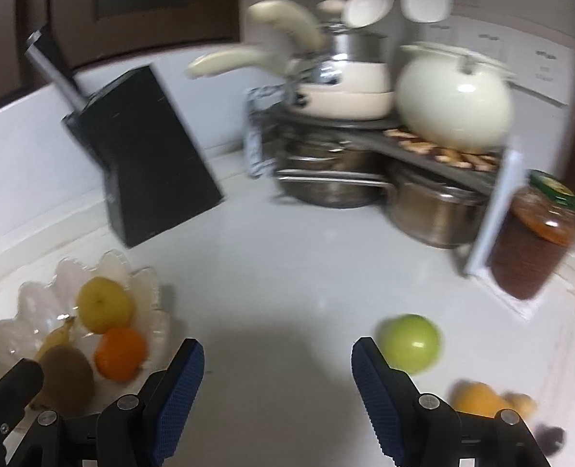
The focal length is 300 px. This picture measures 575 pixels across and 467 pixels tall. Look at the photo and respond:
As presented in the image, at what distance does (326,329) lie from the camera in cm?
26.9

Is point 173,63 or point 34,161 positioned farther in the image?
point 173,63

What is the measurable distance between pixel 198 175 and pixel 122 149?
124 millimetres

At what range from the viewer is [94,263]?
1.137 feet

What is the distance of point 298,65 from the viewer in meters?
0.375

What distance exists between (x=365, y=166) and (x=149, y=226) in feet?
1.023

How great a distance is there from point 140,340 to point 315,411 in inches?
5.99

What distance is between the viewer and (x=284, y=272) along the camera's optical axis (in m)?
0.335

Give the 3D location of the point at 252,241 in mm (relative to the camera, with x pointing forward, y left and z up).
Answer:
(384, 45, -11)

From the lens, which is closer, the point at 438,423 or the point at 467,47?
the point at 438,423

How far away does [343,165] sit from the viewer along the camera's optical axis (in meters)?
0.402

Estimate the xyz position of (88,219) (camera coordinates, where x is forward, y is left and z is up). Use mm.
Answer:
(397, 316, 31)

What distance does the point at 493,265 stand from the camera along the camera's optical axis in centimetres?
31.5

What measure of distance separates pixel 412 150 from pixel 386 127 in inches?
2.95

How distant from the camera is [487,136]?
0.283 m

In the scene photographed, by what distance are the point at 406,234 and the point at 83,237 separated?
1.619 feet

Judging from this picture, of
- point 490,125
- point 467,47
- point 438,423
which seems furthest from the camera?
point 467,47

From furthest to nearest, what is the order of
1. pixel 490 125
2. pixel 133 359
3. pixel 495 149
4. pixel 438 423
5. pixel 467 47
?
pixel 467 47, pixel 495 149, pixel 490 125, pixel 133 359, pixel 438 423

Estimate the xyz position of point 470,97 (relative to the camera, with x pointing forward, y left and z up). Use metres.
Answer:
(0.264, -0.205, 0.158)

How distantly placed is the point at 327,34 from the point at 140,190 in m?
0.322

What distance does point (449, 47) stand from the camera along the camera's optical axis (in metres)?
0.251

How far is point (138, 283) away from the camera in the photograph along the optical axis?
239 millimetres

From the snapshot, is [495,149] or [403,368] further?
[495,149]
